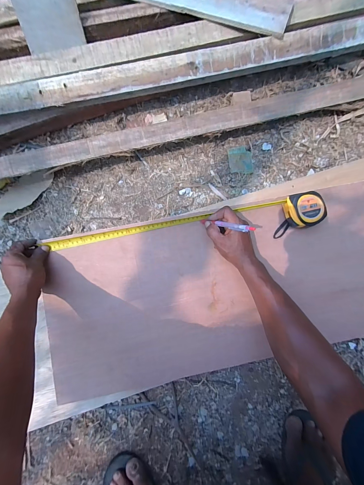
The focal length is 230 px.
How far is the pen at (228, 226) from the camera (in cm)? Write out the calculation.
Edges: (201, 222), (255, 230)
Physical span parallel to the image plane ≈ 10.7 cm
Span in the image = √((255 − 201)² + (230 − 222)²) = 55 px
Distance = focal length × physical span / span in the image = 230 × 10.7 / 55 = 44.7 cm
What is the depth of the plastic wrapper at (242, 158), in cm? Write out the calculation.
Edges: (242, 146), (242, 173)
Physical span parallel to the image plane ≈ 7.2 cm
Span in the image = 173 − 146 = 27 px
Distance = focal length × physical span / span in the image = 230 × 7.2 / 27 = 61.3 cm
